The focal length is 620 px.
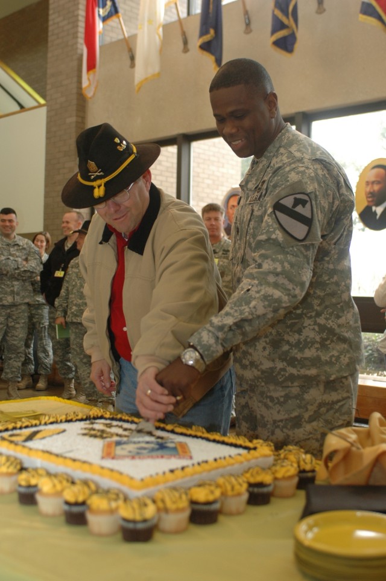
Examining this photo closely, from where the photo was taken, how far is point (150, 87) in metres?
8.06

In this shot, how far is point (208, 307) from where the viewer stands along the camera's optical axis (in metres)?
1.70

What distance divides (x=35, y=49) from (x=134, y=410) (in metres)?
11.4

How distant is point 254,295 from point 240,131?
517 mm

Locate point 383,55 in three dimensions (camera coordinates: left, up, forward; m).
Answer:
(-1.78, 2.19, 5.75)

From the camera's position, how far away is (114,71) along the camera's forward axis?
8.62 m

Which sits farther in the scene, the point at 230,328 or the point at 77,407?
the point at 77,407

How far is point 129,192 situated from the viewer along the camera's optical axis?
176cm

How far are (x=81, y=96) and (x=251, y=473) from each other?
28.6ft

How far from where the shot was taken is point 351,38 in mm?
5953

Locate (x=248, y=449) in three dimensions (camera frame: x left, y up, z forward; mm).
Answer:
(-120, -343, 1338)

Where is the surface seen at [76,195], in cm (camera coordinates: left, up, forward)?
(33, 27, 173)

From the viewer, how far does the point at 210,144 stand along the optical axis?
804cm

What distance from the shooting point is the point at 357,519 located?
98 centimetres

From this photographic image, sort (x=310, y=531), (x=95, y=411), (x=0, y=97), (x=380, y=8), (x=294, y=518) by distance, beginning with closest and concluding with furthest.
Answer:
(x=310, y=531)
(x=294, y=518)
(x=95, y=411)
(x=380, y=8)
(x=0, y=97)

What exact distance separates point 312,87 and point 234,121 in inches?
196

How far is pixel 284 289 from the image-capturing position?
4.76 ft

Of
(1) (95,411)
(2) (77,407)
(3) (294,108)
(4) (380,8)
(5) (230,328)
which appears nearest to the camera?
(5) (230,328)

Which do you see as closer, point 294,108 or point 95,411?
point 95,411

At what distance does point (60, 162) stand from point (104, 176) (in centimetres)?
789

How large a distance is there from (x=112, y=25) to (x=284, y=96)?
3699 mm

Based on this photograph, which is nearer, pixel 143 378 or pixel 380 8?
pixel 143 378

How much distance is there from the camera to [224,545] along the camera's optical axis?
1000 millimetres
